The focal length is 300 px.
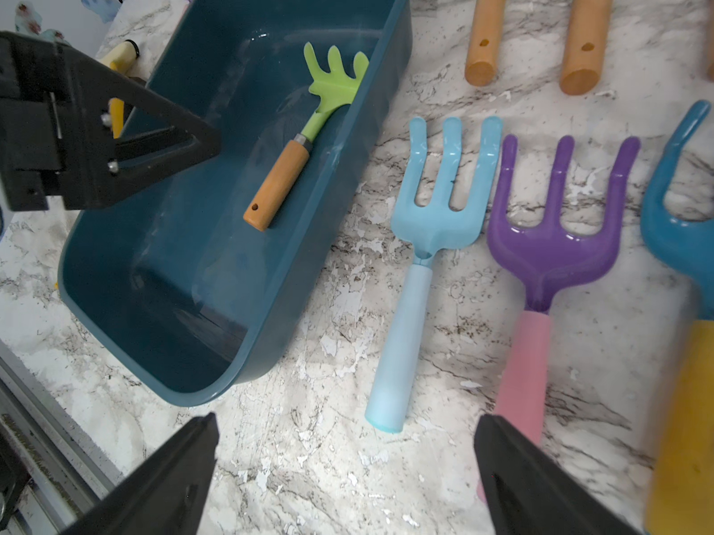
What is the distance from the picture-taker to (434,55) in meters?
0.271

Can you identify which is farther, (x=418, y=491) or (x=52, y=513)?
(x=52, y=513)

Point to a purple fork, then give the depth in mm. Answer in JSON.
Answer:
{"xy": [551, 251], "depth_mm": 194}

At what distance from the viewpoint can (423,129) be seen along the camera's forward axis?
22.7cm

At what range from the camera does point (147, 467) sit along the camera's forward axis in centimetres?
6.7

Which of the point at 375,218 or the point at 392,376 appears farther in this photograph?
the point at 375,218

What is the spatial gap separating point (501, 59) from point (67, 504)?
1.806ft

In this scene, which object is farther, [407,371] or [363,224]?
[363,224]

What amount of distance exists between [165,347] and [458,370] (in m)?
0.225

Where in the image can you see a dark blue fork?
(705,258)

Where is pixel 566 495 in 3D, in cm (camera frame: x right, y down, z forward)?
(4.4, 4.5, 6.6)

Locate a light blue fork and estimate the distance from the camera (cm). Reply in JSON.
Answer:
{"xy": [408, 301], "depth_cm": 20.4}

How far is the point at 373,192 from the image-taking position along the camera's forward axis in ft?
0.840

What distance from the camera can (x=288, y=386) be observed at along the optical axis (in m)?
0.237

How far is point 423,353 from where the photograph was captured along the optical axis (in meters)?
0.212

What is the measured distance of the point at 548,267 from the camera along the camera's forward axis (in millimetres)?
191

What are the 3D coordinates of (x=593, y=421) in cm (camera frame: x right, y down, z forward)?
(13.0, 8.0, 17.6)

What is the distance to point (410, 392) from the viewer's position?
19.5cm

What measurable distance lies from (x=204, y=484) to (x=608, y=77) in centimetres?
31.6

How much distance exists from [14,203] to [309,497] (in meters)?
0.241
